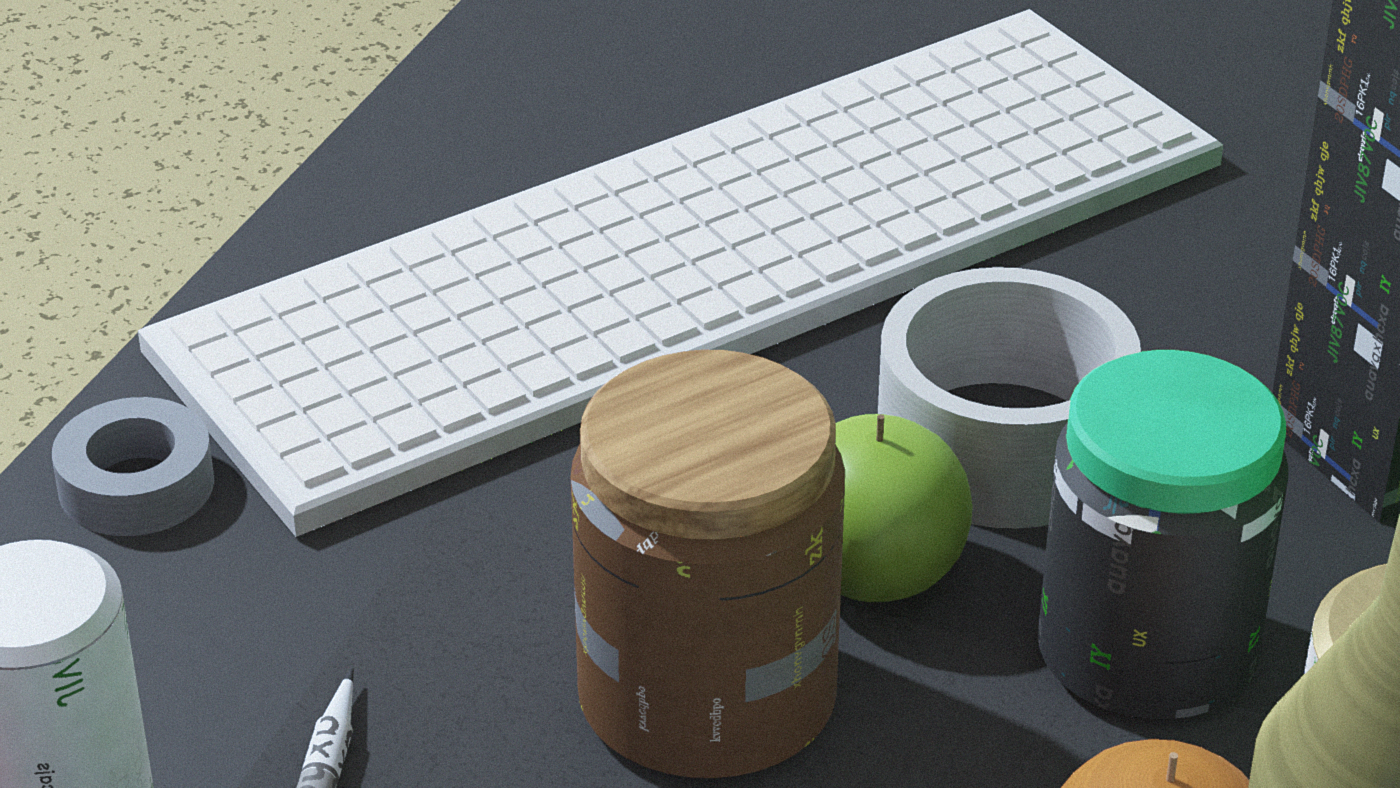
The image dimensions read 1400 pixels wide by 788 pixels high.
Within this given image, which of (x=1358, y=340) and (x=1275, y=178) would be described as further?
(x=1275, y=178)

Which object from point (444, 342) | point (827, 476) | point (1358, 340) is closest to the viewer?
point (827, 476)

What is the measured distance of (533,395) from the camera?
110.0cm

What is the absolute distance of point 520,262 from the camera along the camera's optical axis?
1167 millimetres

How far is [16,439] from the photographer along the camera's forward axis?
234.6 cm

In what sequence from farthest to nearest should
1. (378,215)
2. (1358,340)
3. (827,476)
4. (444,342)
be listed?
(378,215), (444,342), (1358,340), (827,476)

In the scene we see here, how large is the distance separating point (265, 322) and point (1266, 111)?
0.446 meters

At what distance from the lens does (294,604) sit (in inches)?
40.60

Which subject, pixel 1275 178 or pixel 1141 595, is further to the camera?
pixel 1275 178

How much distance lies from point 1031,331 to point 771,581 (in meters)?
0.240

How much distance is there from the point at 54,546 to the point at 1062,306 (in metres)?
0.411

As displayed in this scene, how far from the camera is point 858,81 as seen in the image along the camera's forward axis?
4.168 feet

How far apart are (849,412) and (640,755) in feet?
0.676

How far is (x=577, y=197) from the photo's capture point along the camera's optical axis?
1198 mm

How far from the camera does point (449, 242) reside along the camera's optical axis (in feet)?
3.848

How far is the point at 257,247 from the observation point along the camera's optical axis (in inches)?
47.21

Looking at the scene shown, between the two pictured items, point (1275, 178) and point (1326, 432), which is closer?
point (1326, 432)

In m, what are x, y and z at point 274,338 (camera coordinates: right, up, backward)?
(-0.161, 0.021, -1.123)

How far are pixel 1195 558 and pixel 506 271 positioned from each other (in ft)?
1.105

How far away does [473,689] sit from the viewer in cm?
99.8

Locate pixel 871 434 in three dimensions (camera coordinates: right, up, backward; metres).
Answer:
(0.058, -0.014, -1.008)

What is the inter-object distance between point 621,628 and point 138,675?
0.183 meters

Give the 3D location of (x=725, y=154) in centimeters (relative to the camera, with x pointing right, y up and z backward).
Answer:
(1.1, 9.9, -122.8)
